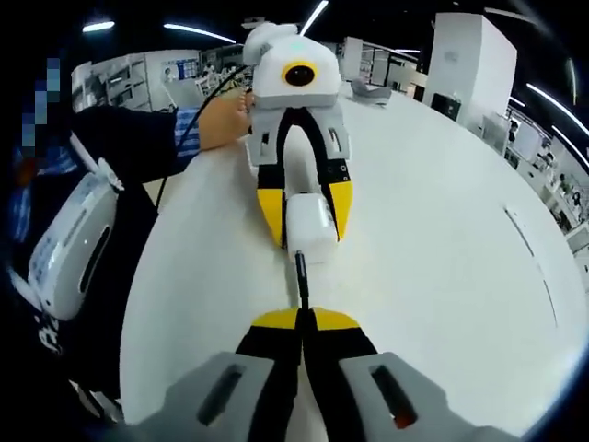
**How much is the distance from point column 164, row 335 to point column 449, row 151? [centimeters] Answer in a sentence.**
I get 62.5 centimeters.

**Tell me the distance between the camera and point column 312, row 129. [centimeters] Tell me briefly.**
Depth: 16.6 centimeters.

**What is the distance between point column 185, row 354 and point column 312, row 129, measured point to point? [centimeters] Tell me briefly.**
Approximately 21.5 centimeters.

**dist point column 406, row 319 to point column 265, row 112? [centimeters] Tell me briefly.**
Looks like 20.3 centimeters.

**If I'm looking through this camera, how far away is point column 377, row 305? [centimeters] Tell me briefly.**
13.1 centimeters, roughly.

